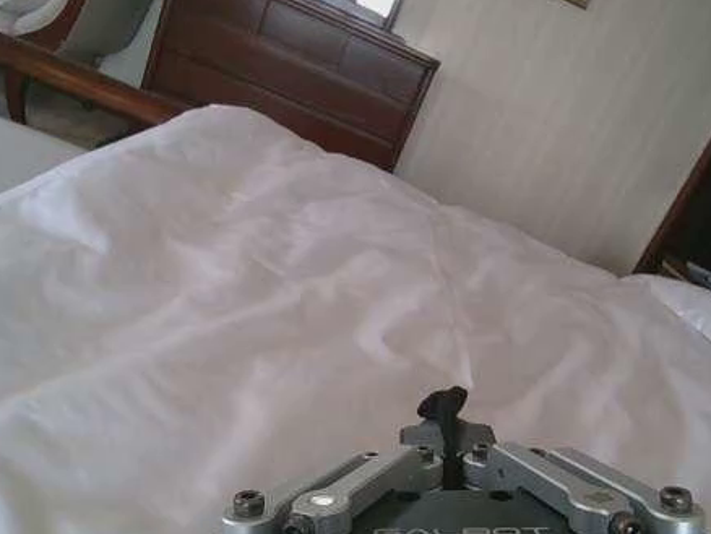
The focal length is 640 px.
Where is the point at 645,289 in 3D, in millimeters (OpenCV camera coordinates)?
(702, 55, 1497)

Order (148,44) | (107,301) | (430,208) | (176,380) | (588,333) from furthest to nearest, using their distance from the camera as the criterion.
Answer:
(148,44)
(430,208)
(588,333)
(107,301)
(176,380)

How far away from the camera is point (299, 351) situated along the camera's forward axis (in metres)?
0.57

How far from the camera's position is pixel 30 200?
618mm

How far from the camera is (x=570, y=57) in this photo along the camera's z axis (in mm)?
3204

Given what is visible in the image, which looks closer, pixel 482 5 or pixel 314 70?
pixel 314 70

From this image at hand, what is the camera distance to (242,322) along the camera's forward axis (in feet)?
1.90

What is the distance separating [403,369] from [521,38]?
9.704ft

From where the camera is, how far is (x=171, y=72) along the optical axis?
2804 mm

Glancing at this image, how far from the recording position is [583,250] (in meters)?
3.56

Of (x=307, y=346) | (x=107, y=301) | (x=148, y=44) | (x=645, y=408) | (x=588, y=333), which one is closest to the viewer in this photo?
(x=107, y=301)

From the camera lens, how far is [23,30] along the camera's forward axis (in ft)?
8.25

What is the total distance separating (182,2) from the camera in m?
2.72

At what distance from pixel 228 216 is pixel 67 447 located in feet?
1.61

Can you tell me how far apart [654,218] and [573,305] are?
2.78 metres

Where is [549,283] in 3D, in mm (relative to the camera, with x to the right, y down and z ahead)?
(350, 29, 1128)

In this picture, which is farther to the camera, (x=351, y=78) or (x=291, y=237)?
(x=351, y=78)

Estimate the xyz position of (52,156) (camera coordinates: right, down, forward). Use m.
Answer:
(-0.568, -0.207, 1.262)

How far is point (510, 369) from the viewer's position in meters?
0.72

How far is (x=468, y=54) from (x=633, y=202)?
4.032 ft

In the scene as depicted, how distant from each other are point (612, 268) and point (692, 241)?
1.481 feet

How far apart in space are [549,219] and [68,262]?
3242 mm

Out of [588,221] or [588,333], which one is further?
[588,221]
